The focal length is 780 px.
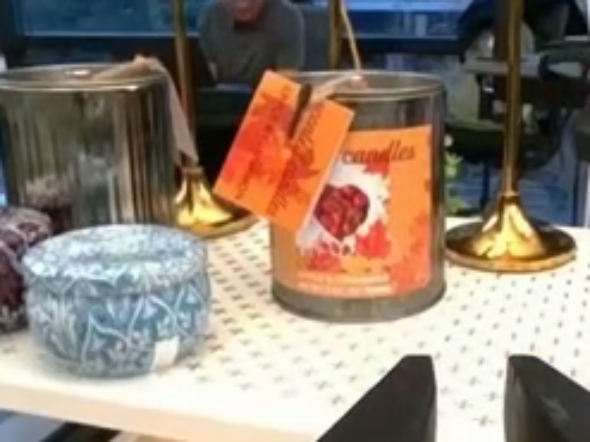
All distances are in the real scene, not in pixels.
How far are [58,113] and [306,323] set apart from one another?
0.443 ft

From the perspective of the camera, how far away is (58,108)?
1.103ft

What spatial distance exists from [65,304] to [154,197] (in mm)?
109

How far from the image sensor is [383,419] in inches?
3.19

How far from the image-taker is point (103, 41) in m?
3.75

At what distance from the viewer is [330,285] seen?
1.016 feet

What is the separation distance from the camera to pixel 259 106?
29.3 centimetres

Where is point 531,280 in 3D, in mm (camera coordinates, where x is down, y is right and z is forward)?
(28, 110, 349)

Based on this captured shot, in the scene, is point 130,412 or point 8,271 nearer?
point 130,412

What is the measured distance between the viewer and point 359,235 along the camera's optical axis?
0.30 metres

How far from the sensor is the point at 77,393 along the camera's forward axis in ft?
0.89

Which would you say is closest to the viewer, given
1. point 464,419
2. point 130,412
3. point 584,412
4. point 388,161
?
point 584,412

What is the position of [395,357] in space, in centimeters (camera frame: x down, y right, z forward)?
(5.0, 3.7, 28.0)

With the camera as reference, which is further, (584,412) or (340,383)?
(340,383)

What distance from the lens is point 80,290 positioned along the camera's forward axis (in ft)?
0.86

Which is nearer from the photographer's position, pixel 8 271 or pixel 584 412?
pixel 584 412

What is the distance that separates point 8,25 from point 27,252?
155.14 inches

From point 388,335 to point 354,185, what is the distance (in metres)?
0.06

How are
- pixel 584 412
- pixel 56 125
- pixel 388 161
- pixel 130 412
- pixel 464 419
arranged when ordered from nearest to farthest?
pixel 584 412 < pixel 464 419 < pixel 130 412 < pixel 388 161 < pixel 56 125

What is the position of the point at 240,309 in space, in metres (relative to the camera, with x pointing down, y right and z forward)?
(0.038, -0.022, 0.333)

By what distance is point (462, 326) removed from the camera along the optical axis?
0.31 m

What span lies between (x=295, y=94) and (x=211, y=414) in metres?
0.12

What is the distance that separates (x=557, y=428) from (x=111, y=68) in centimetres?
34.4
